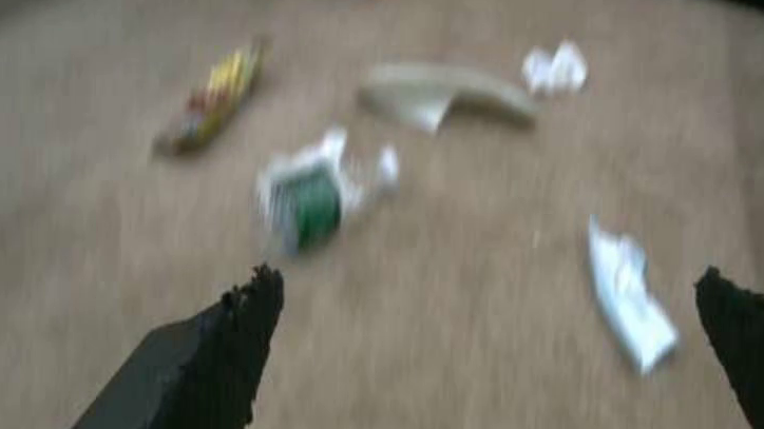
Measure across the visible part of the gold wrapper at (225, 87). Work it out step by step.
Physical span ≈ 18.3 cm
Opposite edges: (172, 155), (262, 43)
Apparent span = √((262 - 172)² + (155 - 43)²) = 144 px
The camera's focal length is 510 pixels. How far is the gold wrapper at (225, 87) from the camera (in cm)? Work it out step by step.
Depth = focal length × physical span / apparent span = 510 × 18.3 / 144 = 64.8 cm
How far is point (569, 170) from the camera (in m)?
0.697
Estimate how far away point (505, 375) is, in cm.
49.9
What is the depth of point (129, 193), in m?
0.595
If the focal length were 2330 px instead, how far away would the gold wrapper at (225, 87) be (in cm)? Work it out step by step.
Depth = focal length × physical span / apparent span = 2330 × 18.3 / 144 = 296.1 cm
